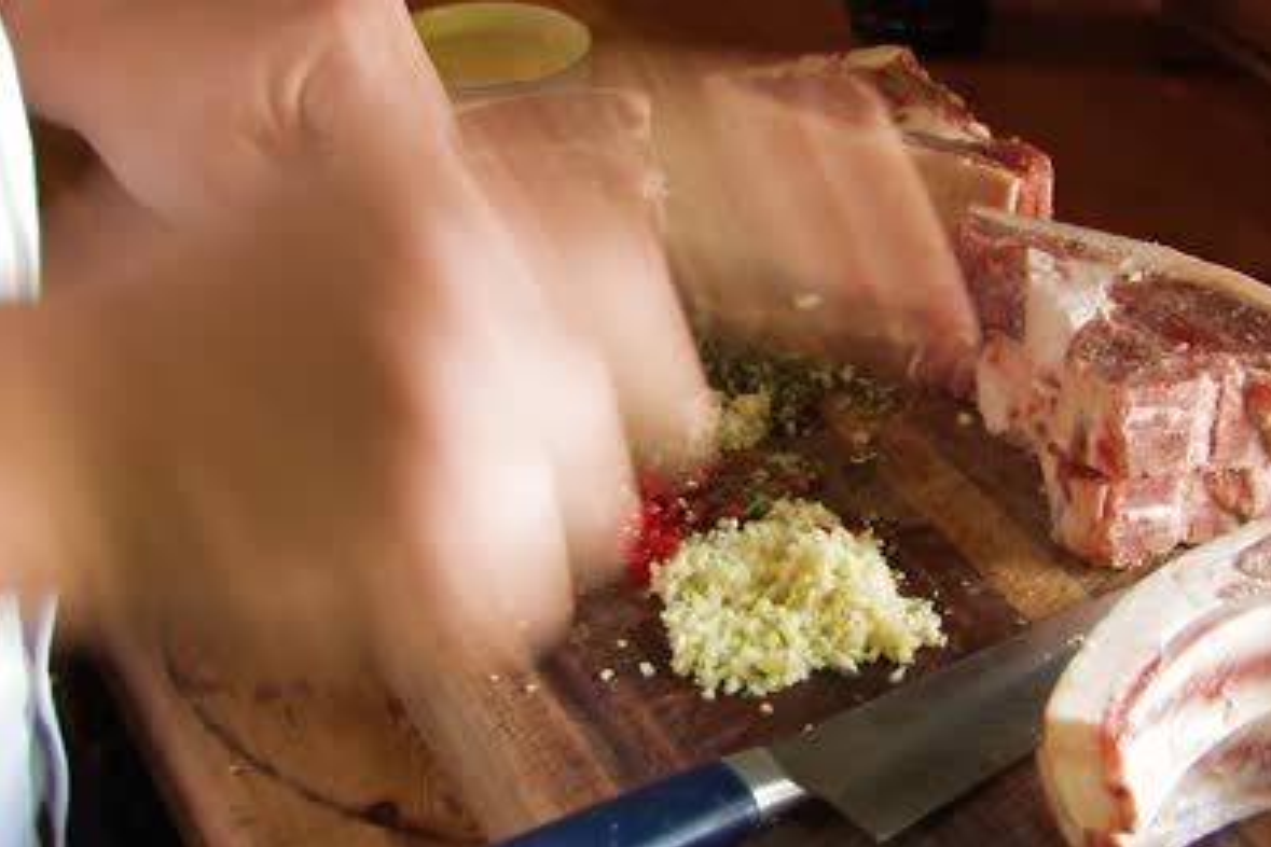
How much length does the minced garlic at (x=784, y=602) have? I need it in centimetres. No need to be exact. 7 centimetres
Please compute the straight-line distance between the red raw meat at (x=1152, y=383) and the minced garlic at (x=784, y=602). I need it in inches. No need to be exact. 5 inches
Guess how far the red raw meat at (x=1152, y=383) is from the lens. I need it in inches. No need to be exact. 30 inches
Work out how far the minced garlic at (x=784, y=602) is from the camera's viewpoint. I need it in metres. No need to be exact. 0.75 metres
